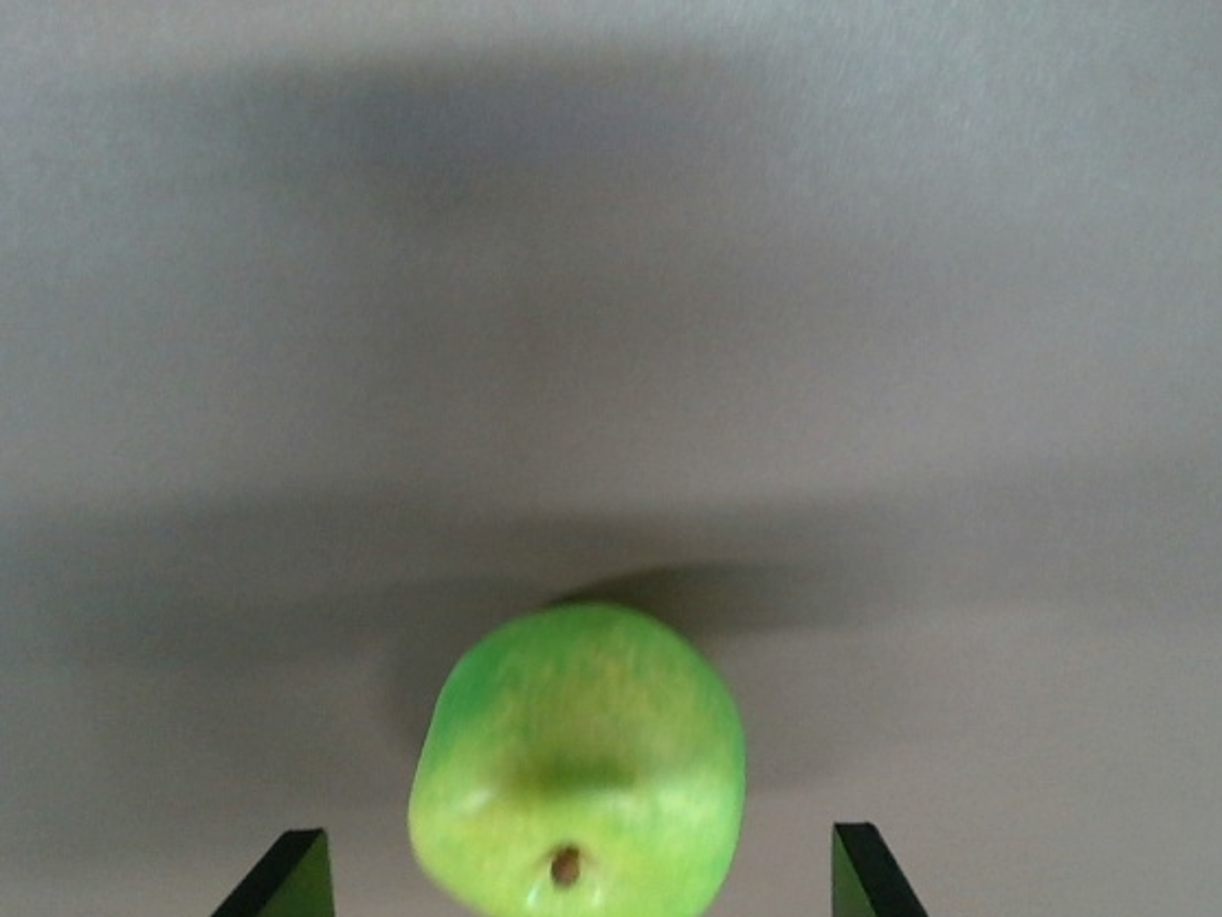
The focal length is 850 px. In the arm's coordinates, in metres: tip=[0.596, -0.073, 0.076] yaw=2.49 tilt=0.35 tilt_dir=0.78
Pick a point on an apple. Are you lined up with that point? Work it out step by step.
Apple: at (579, 781)
Going straight down, the gripper lands at: (589, 781)
Offset right in the picture ≈ -0.002 m
Offset up in the picture ≈ 0.000 m
Picture right, in the arm's axes = (cos(yaw), sin(yaw)) = (cos(2.49), sin(2.49)) = (-0.795, 0.606)
Picture up, in the arm's axes = (-sin(yaw), cos(yaw)) = (-0.606, -0.795)
Move = offset right × picture right + offset up × picture up = -0.002 × (-0.795, 0.606) + 0.000 × (-0.606, -0.795) = (0.002, -0.001) m
Target = tip + move = (0.596, -0.073) + (0.002, -0.001) = (0.598, -0.074) m
Length of the move = √(0.002² + (-0.001)²) = 0.002 m
Lined up (within 0.02 m)? 0.002 < 0.02, so yes
